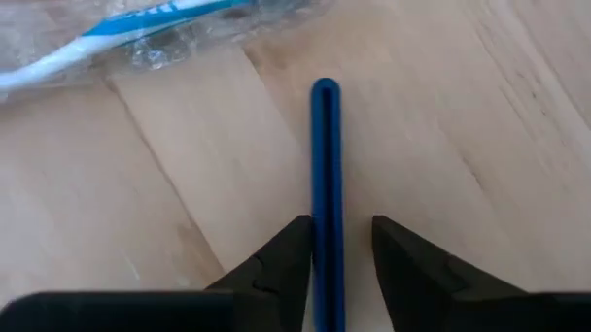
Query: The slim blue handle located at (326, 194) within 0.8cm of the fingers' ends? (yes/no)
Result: no
